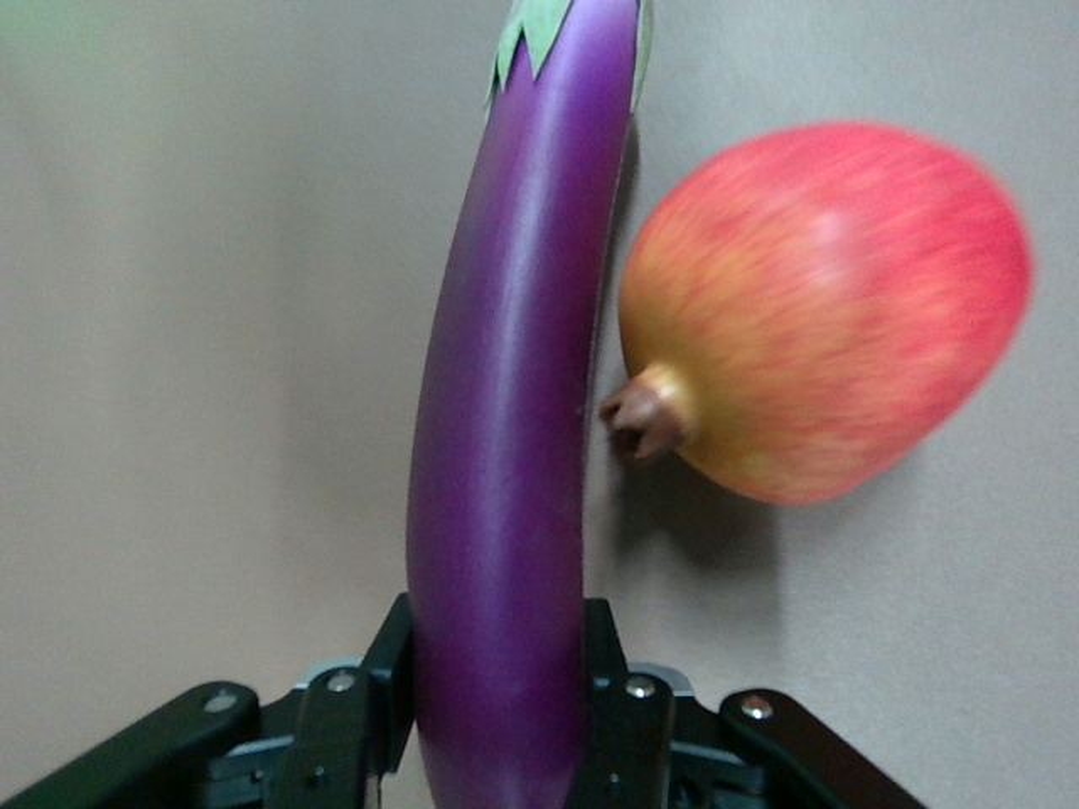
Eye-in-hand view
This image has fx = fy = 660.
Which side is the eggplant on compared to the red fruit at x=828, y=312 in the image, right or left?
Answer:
left
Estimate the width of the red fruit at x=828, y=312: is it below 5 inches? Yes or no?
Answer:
yes
